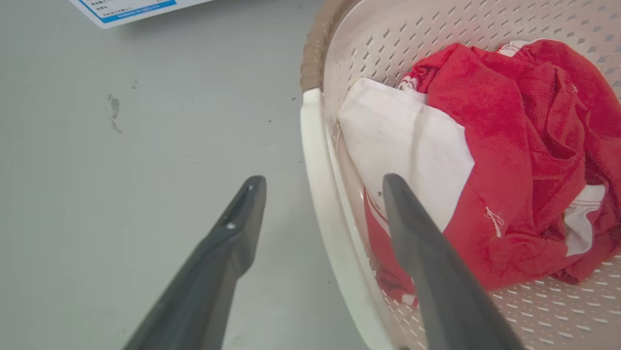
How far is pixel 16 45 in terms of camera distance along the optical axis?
0.353 meters

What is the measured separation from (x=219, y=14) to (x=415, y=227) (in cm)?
35.3

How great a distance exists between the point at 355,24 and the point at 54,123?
0.345 metres

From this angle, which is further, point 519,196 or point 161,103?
point 161,103

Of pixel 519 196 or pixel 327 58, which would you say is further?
pixel 519 196

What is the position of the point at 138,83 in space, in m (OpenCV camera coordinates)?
(-0.185, -0.099, 0.330)

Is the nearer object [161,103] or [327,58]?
[327,58]

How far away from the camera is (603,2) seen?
199 millimetres

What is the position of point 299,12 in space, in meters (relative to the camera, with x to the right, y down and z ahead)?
(-0.012, -0.180, 0.326)

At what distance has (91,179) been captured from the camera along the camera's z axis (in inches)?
12.53

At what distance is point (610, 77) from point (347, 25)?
258mm

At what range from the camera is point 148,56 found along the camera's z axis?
13.18 inches

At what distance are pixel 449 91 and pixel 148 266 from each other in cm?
31.3

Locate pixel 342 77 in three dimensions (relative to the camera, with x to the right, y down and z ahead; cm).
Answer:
(2.2, -6.8, 20.5)

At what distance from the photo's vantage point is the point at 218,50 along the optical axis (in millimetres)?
329

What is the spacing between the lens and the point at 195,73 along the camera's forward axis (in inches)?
12.83

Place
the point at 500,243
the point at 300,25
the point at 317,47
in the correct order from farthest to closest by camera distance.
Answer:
the point at 300,25, the point at 500,243, the point at 317,47

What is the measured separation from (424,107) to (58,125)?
374 millimetres

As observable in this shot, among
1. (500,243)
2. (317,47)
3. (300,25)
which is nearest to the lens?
(317,47)

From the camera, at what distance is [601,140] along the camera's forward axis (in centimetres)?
21.2

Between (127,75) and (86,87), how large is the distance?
0.047 metres

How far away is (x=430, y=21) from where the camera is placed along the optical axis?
202 millimetres

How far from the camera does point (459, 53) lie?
0.760 feet
